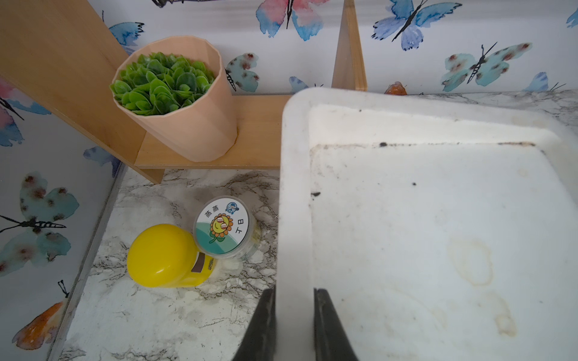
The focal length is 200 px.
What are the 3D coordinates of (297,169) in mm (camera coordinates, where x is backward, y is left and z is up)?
(-99, -3, 6)

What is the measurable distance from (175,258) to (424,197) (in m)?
0.265

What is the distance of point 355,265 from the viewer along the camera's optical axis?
10.8cm

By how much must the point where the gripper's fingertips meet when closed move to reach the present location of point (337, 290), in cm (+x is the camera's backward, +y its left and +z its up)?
(-0.7, -2.4, -0.1)

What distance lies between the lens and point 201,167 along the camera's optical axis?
33.2 cm

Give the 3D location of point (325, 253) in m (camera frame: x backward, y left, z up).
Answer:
(-0.109, -0.019, -0.036)

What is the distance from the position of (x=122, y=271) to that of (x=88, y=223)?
0.504 feet

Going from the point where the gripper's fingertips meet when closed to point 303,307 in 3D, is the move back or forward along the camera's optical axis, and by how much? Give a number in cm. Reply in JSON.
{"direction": "back", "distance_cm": 2.0}

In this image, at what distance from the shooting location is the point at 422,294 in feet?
0.346

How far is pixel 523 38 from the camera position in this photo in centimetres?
38.3

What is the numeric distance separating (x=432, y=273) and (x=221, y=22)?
1.429ft

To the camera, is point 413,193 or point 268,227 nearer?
point 413,193

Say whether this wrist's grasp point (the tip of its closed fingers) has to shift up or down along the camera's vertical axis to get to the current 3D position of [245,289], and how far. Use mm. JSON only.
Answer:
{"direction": "down", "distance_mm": 110}

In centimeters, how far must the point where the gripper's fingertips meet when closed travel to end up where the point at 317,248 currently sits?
2.6

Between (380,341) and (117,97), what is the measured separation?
12.61 inches

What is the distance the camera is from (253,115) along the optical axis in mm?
369

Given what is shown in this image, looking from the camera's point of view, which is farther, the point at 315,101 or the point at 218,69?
the point at 218,69

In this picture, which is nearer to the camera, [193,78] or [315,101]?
[315,101]

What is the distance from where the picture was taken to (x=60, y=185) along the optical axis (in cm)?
36.7

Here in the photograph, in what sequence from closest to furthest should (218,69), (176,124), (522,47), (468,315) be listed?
(468,315) → (176,124) → (218,69) → (522,47)

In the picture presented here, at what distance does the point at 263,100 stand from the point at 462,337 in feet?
1.255

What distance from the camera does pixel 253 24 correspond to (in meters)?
0.355

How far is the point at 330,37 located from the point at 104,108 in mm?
388

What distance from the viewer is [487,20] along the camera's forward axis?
1.173 feet

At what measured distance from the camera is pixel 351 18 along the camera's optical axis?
0.756ft

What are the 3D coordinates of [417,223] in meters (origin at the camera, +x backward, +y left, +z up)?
(-0.120, -0.075, -0.022)

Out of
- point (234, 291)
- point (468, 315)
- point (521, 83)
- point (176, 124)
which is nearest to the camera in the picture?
point (468, 315)
